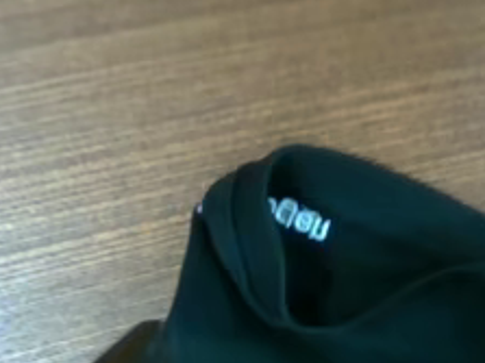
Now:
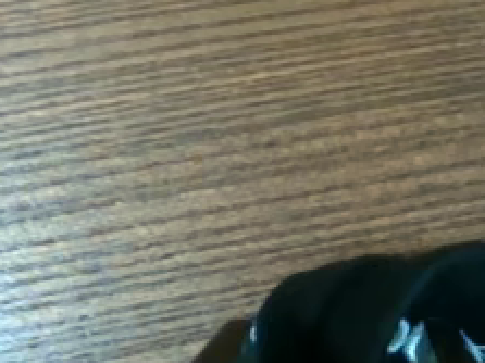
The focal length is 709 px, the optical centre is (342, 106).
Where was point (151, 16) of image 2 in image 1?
[144, 59]
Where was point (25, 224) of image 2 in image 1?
[84, 165]
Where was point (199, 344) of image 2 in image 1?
[174, 220]
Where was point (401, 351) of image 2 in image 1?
[271, 212]
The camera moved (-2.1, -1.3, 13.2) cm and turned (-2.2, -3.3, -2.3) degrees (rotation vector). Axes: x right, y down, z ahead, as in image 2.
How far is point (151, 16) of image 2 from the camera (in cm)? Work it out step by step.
In image 1: (144, 59)
Lens distortion: small
With the camera's turn undone = (144, 59) rotated by (2.2, 3.3, 2.3) degrees = (189, 25)
Disparity in x = 189 − 151 = 38 px
Pixels from centre = 189 − 342 = -153 px
Depth = (focal length × move right − pixels from centre × move ahead) / disparity = (709 × (-2.1) − (-153) × 13.2) / 38 = (-1488.9 − (-2019.6)) / 38 = 530.7 / 38 = 14.0 cm
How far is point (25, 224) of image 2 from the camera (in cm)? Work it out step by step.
In image 1: (84, 165)
Lens distortion: small
With the camera's turn undone = (84, 165) rotated by (2.2, 3.3, 2.3) degrees = (128, 127)
Disparity in x = 128 − 25 = 103 px
Pixels from centre = 128 − 342 = -214 px
Depth = (focal length × move right − pixels from centre × move ahead) / disparity = (709 × (-2.1) − (-214) × 13.2) / 103 = (-1488.9 − (-2824.8)) / 103 = 1335.9 / 103 = 13.0 cm
